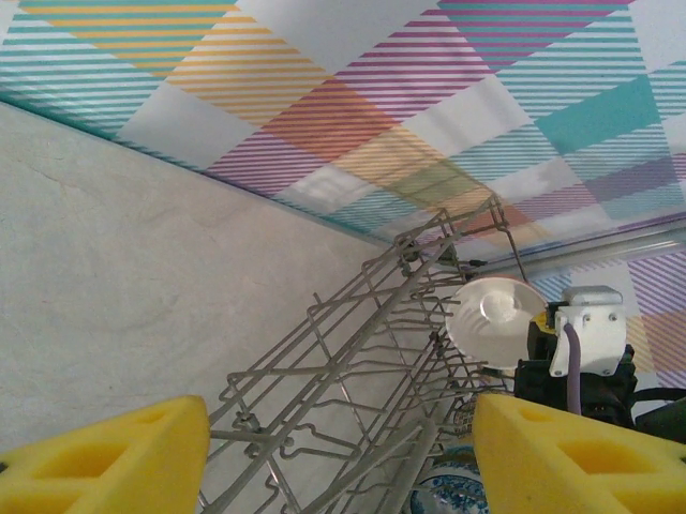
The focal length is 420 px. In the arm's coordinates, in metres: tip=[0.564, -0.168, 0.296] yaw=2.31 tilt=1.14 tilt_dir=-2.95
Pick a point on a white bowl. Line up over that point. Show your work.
White bowl: pixel (487, 327)
Spot straight below the gripper: (5, 439)
Gap right in the picture ≈ 0.405 m
Gap up in the picture ≈ 0.126 m
Picture right, in the arm's axes = (cos(yaw), sin(yaw)) = (cos(2.31), sin(2.31)) = (-0.674, 0.739)
Picture up, in the arm's axes = (-sin(yaw), cos(yaw)) = (-0.739, -0.674)
Move = gap right * picture right + gap up * picture up = 0.405 * (-0.674, 0.739) + 0.126 * (-0.739, -0.674) = (-0.366, 0.214) m
Target = tip + move = (0.564, -0.168) + (-0.366, 0.214) = (0.198, 0.046) m
Length of the move = sqrt((-0.366)^2 + 0.214^2) = 0.424 m
Already lined up (within 0.02 m)? 0.424 >= 0.02, so no
